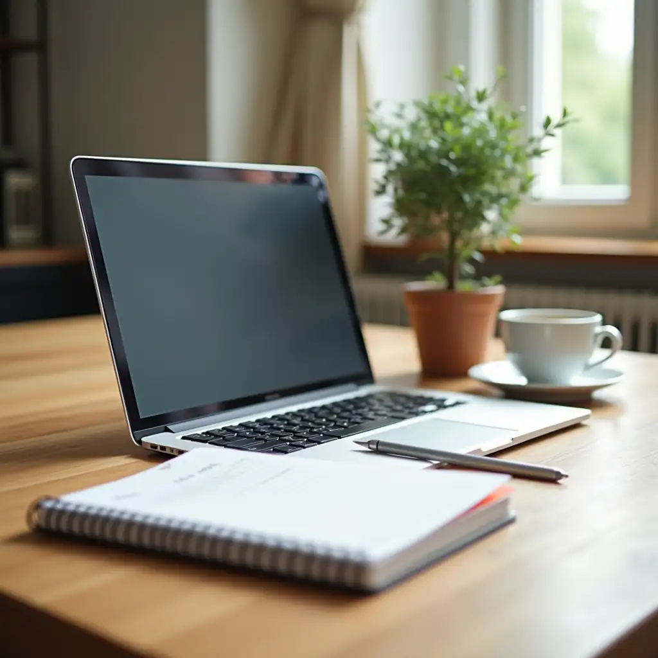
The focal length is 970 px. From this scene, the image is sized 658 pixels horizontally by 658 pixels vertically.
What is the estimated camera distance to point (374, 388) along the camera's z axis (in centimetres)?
112

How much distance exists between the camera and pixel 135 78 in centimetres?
270

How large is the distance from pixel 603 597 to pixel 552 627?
0.05m

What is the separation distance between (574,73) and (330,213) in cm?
151

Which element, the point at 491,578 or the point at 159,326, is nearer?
the point at 491,578

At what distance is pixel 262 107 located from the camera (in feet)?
8.39

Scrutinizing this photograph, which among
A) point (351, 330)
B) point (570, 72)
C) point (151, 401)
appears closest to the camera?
point (151, 401)

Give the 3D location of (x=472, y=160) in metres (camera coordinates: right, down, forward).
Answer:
(0.18, -0.21, 1.23)

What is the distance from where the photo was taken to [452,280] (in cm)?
131

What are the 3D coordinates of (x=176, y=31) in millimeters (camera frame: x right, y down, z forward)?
(-400, -779, 2549)

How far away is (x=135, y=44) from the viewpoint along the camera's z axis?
2682 mm

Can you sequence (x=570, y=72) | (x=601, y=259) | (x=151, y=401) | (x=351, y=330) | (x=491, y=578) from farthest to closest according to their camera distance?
(x=570, y=72) > (x=601, y=259) > (x=351, y=330) > (x=151, y=401) > (x=491, y=578)

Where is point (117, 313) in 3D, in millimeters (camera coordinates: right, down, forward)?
(-189, -14, 872)

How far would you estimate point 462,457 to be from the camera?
29.6 inches

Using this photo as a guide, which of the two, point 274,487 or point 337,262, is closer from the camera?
point 274,487

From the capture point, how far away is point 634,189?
2328mm

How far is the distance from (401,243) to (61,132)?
1159 mm

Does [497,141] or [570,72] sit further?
[570,72]

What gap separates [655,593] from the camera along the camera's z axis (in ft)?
1.72

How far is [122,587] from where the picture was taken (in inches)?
21.0

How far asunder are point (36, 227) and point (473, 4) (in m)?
1.44

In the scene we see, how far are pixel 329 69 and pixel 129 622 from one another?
2.09 meters

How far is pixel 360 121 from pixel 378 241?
1.06ft
